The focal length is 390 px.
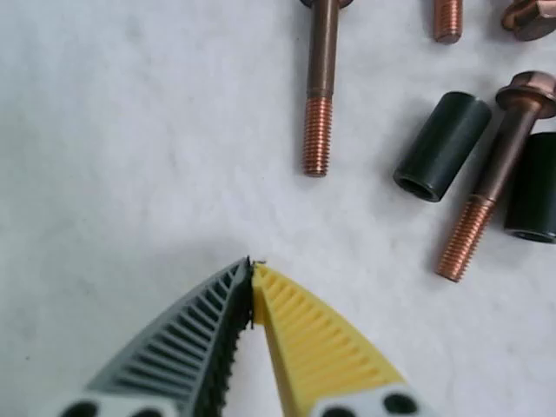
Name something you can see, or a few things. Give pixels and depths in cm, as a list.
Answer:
- sleeve [442,146]: 13.0 cm

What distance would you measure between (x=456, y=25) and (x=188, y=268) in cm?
13.1

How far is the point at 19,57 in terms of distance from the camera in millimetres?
157

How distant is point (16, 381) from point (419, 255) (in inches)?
5.95

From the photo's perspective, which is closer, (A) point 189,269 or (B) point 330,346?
(B) point 330,346

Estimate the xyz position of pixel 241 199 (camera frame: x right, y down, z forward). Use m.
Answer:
(-0.014, -0.004, 0.145)

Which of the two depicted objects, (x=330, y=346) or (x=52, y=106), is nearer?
(x=330, y=346)

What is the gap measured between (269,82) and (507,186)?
95 millimetres

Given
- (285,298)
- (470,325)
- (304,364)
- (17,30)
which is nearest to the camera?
(304,364)

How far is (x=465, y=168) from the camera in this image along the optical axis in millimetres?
143

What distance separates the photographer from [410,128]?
0.478ft

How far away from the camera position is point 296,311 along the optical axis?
102 millimetres

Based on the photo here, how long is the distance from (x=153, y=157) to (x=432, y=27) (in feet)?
0.384

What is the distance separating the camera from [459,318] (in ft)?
0.447

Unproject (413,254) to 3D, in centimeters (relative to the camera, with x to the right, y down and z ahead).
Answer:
(4.8, 1.6, 14.0)

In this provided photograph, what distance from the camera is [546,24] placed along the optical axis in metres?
0.134

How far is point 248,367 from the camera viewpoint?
13.7 centimetres

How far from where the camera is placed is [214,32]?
0.507 feet
